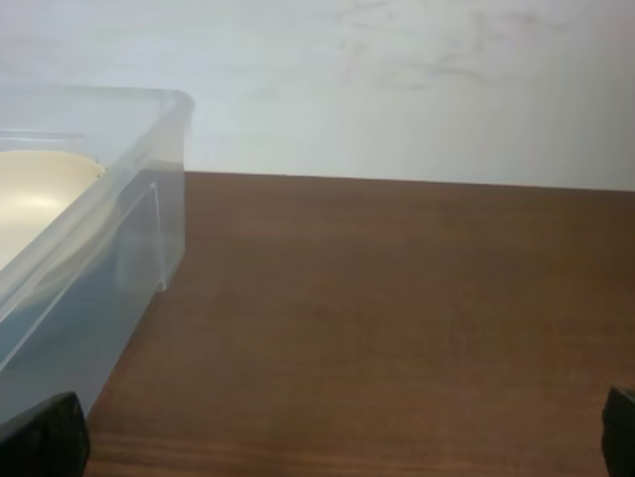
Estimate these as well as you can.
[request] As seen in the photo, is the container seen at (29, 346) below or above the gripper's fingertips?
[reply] above
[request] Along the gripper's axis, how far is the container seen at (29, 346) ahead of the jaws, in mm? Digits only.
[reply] 107
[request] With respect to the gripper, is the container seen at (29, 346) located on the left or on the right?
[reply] left
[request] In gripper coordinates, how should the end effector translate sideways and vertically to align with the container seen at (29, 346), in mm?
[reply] left: 131, then down: 65
